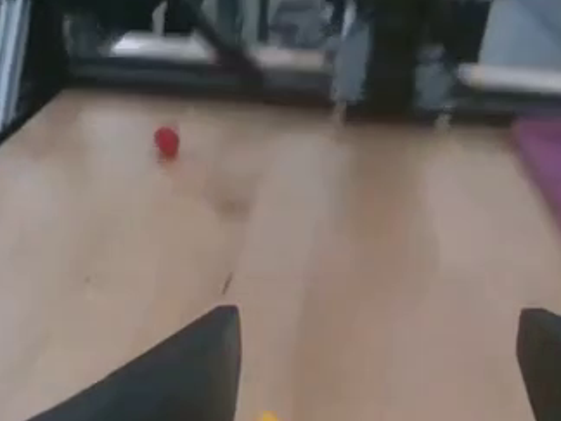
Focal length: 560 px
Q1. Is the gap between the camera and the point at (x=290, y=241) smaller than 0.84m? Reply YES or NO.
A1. YES

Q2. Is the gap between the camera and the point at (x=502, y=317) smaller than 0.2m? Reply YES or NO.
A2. NO

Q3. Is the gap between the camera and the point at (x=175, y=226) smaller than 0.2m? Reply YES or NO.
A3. NO

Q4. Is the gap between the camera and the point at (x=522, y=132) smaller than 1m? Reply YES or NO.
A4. YES

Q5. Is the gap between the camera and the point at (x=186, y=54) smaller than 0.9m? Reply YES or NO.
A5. YES

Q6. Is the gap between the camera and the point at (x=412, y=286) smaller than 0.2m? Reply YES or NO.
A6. NO

